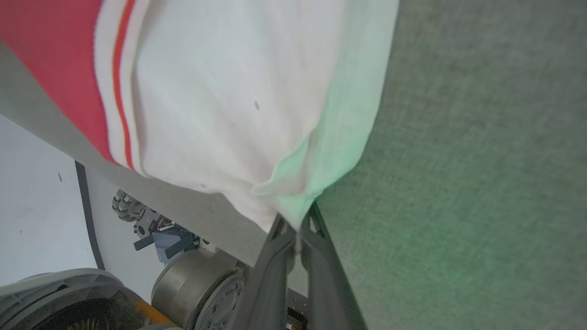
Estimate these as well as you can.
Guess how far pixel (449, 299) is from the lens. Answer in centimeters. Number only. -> 10.3
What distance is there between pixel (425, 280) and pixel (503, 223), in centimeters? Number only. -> 4.2
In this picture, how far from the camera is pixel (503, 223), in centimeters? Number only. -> 8.2
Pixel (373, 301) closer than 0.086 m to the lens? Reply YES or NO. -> NO
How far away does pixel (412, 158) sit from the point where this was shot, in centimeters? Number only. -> 8.9
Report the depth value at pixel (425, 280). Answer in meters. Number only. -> 0.105
